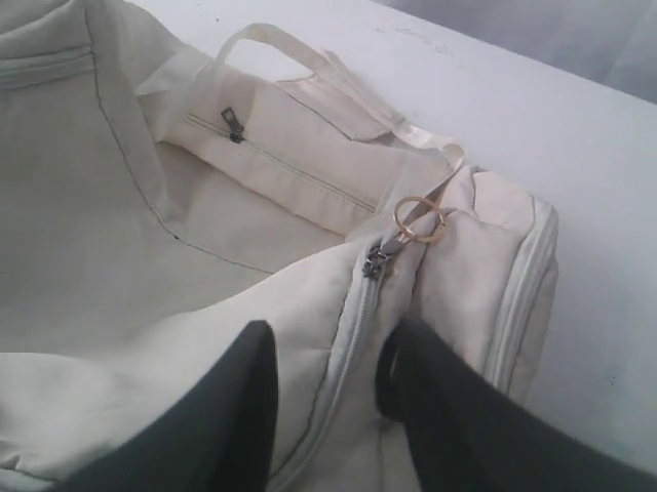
the 3d offset from hand to the zipper slider near (229,117) in hand frame
In centimeters, please. -> 8.6 cm to the left / 0.6 cm up / 35.9 cm forward
